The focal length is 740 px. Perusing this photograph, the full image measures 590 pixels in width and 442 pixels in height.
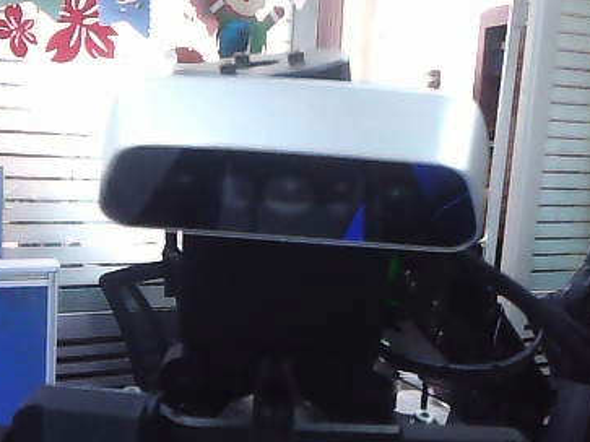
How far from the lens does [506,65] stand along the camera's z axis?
1.95 metres

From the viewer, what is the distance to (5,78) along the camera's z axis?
54.75 inches

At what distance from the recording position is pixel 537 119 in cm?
196.0

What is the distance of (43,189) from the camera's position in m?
1.44

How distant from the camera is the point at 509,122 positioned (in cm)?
197.4

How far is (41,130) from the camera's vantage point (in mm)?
1423

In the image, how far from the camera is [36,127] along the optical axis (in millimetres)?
1420
